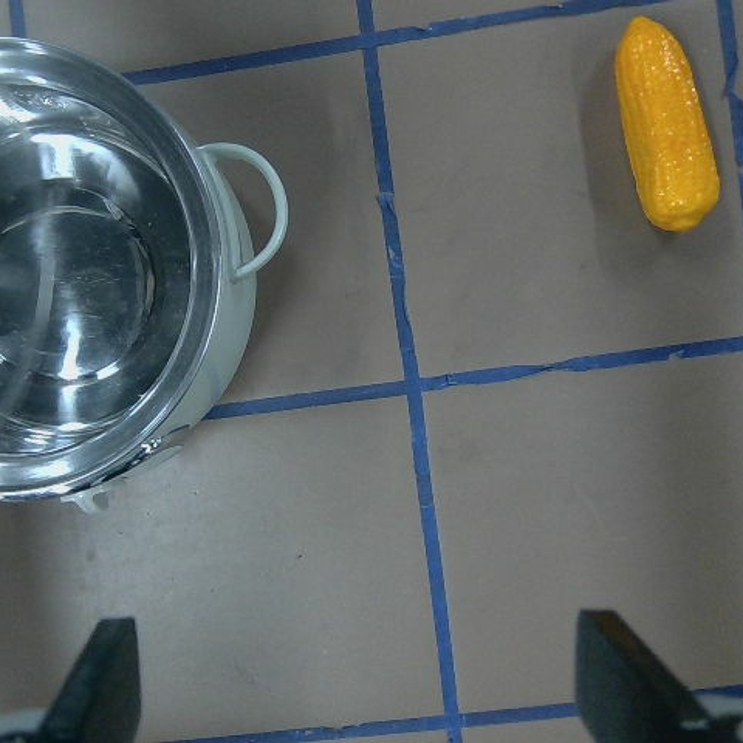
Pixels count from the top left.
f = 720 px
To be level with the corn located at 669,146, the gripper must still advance 29.6 cm.
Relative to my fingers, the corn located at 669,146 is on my right.
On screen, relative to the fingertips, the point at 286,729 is lower.
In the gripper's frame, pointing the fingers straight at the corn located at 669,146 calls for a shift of 21.5 cm right and 17.1 cm up.
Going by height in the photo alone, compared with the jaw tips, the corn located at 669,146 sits higher.
